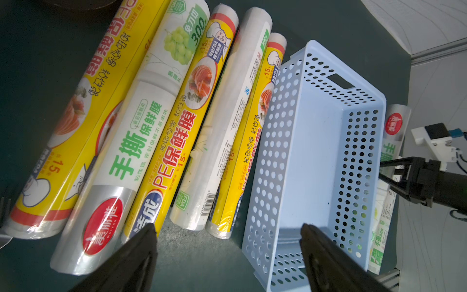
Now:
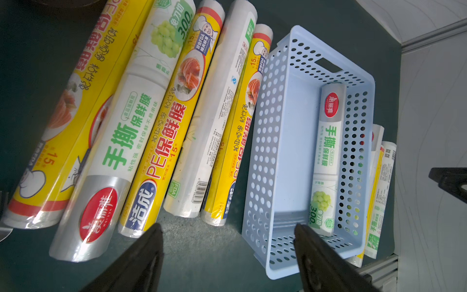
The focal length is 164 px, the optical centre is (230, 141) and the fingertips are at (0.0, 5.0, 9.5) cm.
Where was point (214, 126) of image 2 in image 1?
[226, 137]
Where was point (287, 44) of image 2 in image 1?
[302, 58]
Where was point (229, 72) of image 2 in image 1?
[244, 82]
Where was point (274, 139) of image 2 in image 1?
[283, 154]
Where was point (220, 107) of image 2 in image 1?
[232, 118]
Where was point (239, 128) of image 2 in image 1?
[250, 139]
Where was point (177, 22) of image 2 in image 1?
[191, 28]
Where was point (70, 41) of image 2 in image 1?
[81, 44]
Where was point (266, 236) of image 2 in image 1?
[269, 255]
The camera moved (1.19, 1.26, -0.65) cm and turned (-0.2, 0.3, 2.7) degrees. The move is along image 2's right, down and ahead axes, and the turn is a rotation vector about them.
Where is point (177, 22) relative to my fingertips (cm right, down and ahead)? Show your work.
Same point in image 1: (191, 28)
Lens distortion: small
With the camera's turn undone = (191, 28) rotated by (0.2, -0.3, -2.7) degrees = (185, 29)
Parallax in x = 185 - 177 = 8 px, too small to triangulate
Estimated depth ≈ 20.1 cm
Right of the camera ≈ -6.5 cm
Down from the camera ≈ -13.7 cm
From the fingertips = (right, down, depth) - fingertips = (-6.5, -13.7, 20.1) - (0.0, 5.0, 9.5) = (-6.5, -18.7, 10.6) cm
If I closed now, would that point be between the fingertips? no
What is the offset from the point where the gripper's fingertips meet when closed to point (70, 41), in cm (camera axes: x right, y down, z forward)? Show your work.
Same point in image 1: (81, 44)
Lens distortion: small
With the camera's turn undone = (81, 44) rotated by (0.2, -0.3, -2.7) degrees = (75, 50)
Parallax in y = 50 - 41 = 9 px, too small to triangulate
Estimated depth ≈ 19.0 cm
Right of the camera ≈ -18.6 cm
Down from the camera ≈ -10.9 cm
From the fingertips = (right, down, depth) - fingertips = (-18.6, -10.9, 19.0) - (0.0, 5.0, 9.5) = (-18.6, -15.9, 9.5) cm
If I closed now, would that point be between the fingertips? no
